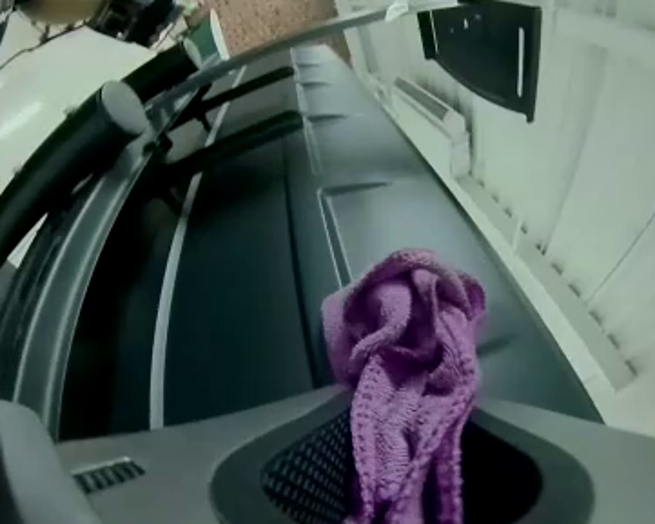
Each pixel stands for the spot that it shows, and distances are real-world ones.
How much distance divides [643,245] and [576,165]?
1.941 feet

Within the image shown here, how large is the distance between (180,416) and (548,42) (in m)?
1.868

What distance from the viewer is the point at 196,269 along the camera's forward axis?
0.703 ft

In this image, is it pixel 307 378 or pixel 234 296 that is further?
pixel 234 296

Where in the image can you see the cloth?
[403, 410]

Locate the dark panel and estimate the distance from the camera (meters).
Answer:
(240, 303), 0.182 meters

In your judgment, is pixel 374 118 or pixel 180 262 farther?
pixel 374 118

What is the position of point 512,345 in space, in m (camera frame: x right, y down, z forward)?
(0.092, 0.045, 0.116)

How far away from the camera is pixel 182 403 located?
6.10 inches

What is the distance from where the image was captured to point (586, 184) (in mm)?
1034

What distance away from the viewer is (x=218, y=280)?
0.200 m

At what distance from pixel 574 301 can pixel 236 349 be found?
2.152 metres

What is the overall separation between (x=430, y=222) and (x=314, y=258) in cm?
8.3

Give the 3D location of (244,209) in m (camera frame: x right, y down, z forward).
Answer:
(-0.072, -0.044, 0.239)

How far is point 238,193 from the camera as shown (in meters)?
0.256

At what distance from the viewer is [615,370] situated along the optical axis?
1044 millimetres

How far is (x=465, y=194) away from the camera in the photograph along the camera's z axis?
7.502 feet

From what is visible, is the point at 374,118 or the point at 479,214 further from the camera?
the point at 479,214

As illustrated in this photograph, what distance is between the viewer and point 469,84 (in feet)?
0.891
